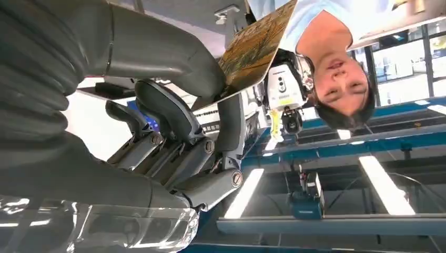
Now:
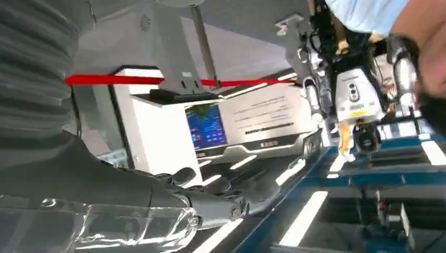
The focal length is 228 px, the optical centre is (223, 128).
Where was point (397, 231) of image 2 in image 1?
[313, 194]
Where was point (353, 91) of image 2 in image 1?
[281, 84]
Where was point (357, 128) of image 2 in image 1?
[284, 114]
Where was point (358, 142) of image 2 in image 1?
[286, 125]
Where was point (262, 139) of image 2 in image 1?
[204, 123]
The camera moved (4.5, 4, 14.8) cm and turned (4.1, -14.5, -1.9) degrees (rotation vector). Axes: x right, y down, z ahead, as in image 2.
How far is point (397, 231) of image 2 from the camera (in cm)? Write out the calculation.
Same point in image 1: (313, 194)
Lens distortion: small
With the camera's turn undone = (313, 194) rotated by (-4.1, 14.5, 1.9) degrees = (390, 228)
Disparity in x = 390 - 397 = -7 px, too small to triangulate
Estimated depth ≈ 157.0 cm
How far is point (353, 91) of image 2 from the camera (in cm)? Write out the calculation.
Same point in image 1: (281, 84)
Lens distortion: small
With the camera's turn undone = (281, 84) rotated by (-4.1, 14.5, 1.9) degrees = (348, 100)
Disparity in y = 100 - 91 = 9 px, too small to triangulate
Estimated depth ≈ 157.2 cm
